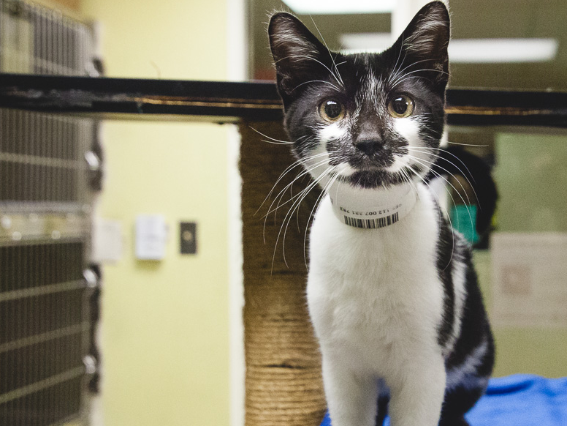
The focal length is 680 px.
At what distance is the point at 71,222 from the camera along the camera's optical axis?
1940 mm

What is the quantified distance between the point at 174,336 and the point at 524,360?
3.36 ft

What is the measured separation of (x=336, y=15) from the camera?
73.2 inches

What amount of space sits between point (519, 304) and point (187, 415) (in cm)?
103

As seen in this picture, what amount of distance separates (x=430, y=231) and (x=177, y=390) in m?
1.57

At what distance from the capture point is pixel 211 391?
2.02 m

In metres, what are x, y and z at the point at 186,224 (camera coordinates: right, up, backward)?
(-0.28, -0.04, -2.04)

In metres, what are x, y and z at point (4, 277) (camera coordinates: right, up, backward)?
(-0.64, -0.15, -1.67)

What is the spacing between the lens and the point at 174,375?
6.70 feet

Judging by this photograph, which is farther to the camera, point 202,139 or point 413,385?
point 202,139

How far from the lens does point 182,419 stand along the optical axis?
6.68ft

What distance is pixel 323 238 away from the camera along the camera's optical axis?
63 cm

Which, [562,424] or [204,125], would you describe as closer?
[562,424]

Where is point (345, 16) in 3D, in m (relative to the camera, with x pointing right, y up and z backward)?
(0.17, 0.53, -1.89)

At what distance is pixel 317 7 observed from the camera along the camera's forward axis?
1.76 metres

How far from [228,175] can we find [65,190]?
1.43ft

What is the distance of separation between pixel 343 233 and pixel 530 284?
1.43 metres

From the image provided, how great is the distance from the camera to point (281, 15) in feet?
1.92

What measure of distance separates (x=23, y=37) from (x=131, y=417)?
42.6 inches

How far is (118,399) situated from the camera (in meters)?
2.08

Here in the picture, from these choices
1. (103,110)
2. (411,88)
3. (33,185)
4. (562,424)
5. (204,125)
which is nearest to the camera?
(411,88)

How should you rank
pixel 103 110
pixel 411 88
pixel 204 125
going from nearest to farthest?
pixel 411 88 → pixel 103 110 → pixel 204 125

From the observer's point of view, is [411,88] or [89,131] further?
[89,131]
